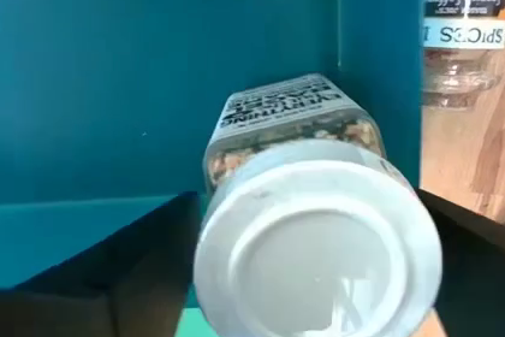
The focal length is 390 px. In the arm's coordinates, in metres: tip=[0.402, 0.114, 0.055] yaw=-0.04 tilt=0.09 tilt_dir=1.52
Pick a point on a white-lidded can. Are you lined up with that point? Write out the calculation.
White-lidded can: pixel (319, 252)
Spot straight below the gripper: (303, 205)
Gap right in the image ~ -0.001 m
Gap up in the image ~ 0.010 m, ignoring height (the point only appears below the landing spot because of the viewpoint)
Image right, in the arm's axes = (cos(yaw), sin(yaw)) = (cos(-0.04), sin(-0.04)) = (0.999, -0.040)
Image up, in the arm's axes = (-sin(yaw), cos(yaw)) = (0.040, 0.999)
Move = gap right * image right + gap up * image up = -0.001 * (0.999, -0.040) + 0.010 * (0.040, 0.999) = (-0.001, 0.010) m
Target = tip + move = (0.402, 0.114) + (-0.001, 0.010) = (0.401, 0.124) m
Distance to move = sqrt((-0.001)**2 + 0.010**2) = 0.010 m
Lined up (within 0.02 m)? 0.010 < 0.02, so yes
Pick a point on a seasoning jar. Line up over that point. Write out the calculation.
Seasoning jar: pixel (301, 108)
Spot straight below the gripper: (303, 205)
Gap right in the image ~ -0.001 m
Gap up in the image ~ 0.026 m
Image right, in the arm's axes = (cos(yaw), sin(yaw)) = (cos(-0.04), sin(-0.04)) = (0.999, -0.040)
Image up, in the arm's axes = (-sin(yaw), cos(yaw)) = (0.040, 0.999)
Move = gap right * image right + gap up * image up = -0.001 * (0.999, -0.040) + 0.026 * (0.040, 0.999) = (0.000, 0.026) m
Target = tip + move = (0.402, 0.114) + (0.000, 0.026) = (0.402, 0.140) m
Distance to move = sqrt(0.000**2 + 0.026**2) = 0.026 m
Lined up to begin with (within 0.02 m)? 0.026 >= 0.02, so no
